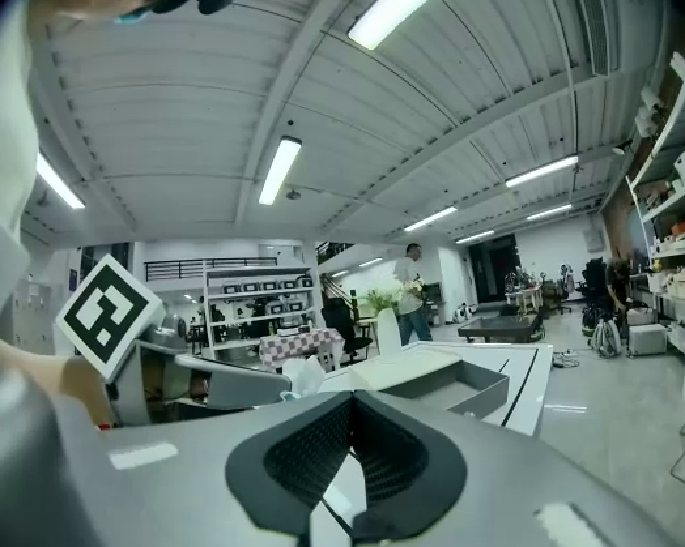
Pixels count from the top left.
The estimated depth of the spot at pixel column 305, row 137 from the camera is 194 centimeters.
The spot at pixel column 443, row 293 is at a depth of 452 centimeters.
The 3D distance between the spot at pixel column 275, row 291 and the spot at pixel column 518, row 231 comes to 561 centimeters.
The distance between the camera and the spot at pixel column 468, row 187 comes out to 310 centimeters.
Between the spot at pixel column 520, row 299 and the spot at pixel column 428, row 366, the greater distance from the camera belongs to the spot at pixel column 520, row 299.
From the lens, the spot at pixel column 518, row 231 is about 379 centimeters away.
